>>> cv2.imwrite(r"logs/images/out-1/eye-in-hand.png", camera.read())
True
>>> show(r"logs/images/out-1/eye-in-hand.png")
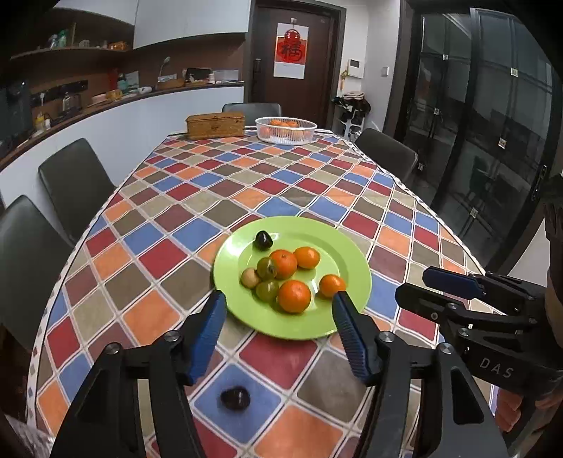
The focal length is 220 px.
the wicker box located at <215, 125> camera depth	788 millimetres.
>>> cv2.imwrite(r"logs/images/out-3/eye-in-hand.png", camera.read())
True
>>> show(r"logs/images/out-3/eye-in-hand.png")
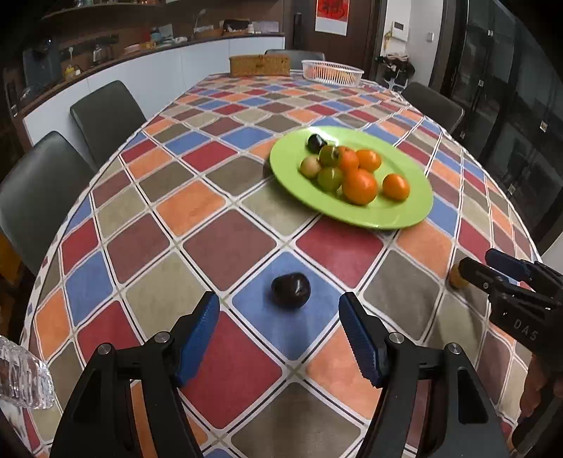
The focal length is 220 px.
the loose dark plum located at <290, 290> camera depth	148 millimetres.
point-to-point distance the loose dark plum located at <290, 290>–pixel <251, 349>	51 millimetres.
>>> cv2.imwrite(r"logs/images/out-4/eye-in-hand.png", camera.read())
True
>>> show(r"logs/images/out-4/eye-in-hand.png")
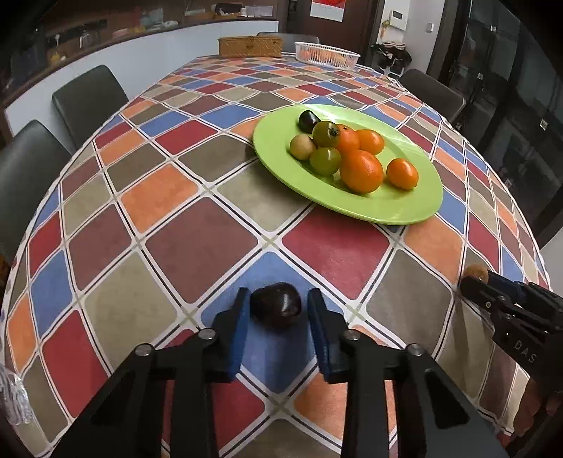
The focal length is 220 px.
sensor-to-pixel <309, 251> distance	152 millimetres.
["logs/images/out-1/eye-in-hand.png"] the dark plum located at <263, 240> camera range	319 millimetres.
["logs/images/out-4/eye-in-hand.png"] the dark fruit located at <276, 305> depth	109 millimetres.
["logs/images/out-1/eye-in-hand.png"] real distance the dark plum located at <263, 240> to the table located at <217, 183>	257 millimetres.
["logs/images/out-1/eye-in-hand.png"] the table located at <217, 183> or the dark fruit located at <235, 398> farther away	The table.
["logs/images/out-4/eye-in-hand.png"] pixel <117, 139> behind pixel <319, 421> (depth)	150 millimetres.
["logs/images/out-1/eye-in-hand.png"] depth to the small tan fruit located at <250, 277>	261 millimetres.
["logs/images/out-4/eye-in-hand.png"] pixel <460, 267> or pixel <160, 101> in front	Pixel <460, 267>.
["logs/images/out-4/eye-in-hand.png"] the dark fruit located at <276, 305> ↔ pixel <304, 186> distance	94 millimetres.
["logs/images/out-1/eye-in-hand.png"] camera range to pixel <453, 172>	1056 millimetres.
